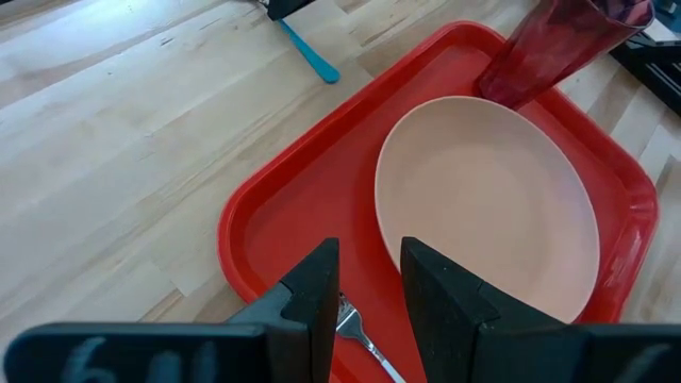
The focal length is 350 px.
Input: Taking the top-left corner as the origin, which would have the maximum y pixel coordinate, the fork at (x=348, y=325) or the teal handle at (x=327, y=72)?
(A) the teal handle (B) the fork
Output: (B) the fork
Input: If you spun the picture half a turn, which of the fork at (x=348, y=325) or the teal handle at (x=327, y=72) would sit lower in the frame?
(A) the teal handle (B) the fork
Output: (A) the teal handle
